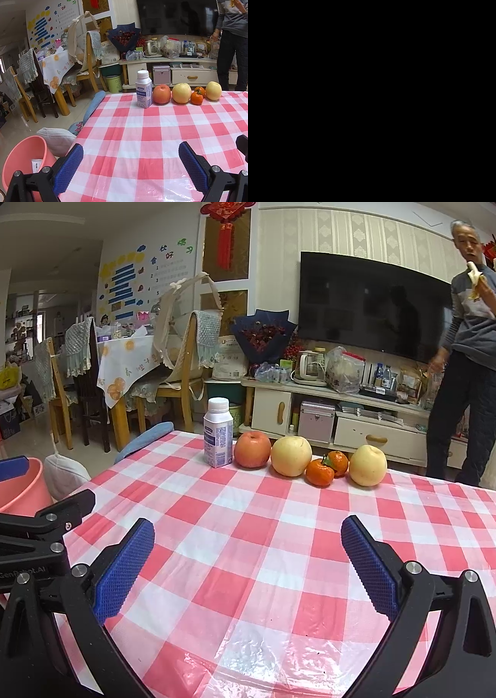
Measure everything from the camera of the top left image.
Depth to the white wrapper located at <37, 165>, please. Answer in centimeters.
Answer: 30.2 cm.
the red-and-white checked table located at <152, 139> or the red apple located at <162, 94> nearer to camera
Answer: The red-and-white checked table.
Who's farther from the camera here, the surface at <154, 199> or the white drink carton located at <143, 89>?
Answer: The white drink carton located at <143, 89>.
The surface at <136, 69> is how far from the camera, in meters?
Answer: 1.441 m.
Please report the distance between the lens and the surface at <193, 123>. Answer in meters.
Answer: 0.321 m.
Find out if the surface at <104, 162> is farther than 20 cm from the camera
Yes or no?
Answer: Yes.
